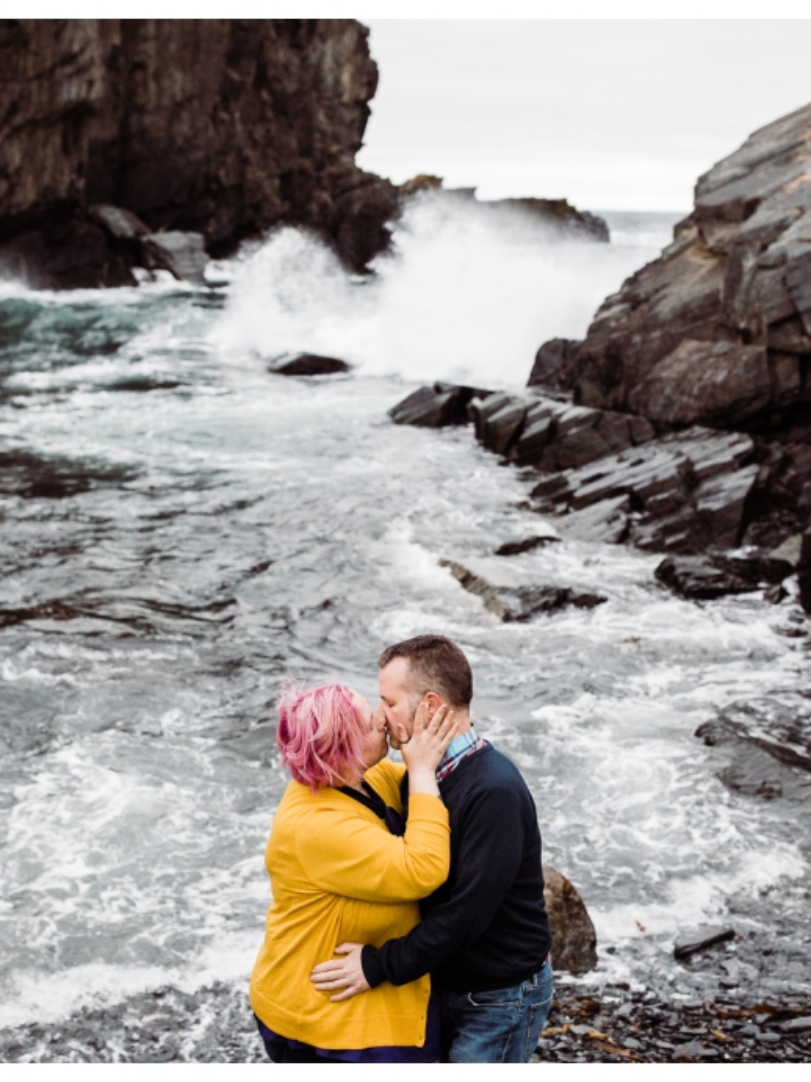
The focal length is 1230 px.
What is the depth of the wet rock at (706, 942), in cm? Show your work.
Edges: (672, 953), (732, 928)
Physical size: about 37.8 cm
Apparent size = sqrt((732 - 672)^2 + (953 - 928)^2) = 65 px
Distance = focal length * physical size / apparent size = 1230 * 37.8 / 65 = 715.3 cm
